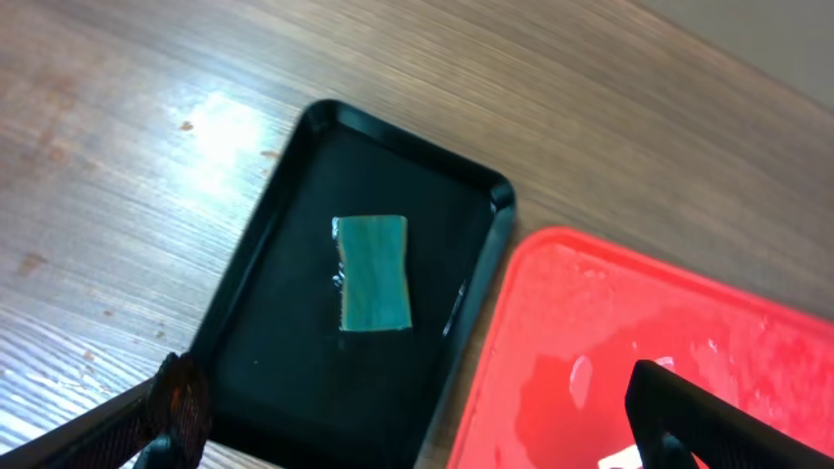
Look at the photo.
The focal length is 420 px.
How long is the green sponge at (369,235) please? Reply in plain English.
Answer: 9.0cm.
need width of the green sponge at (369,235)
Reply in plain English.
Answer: 4.7cm, roughly.
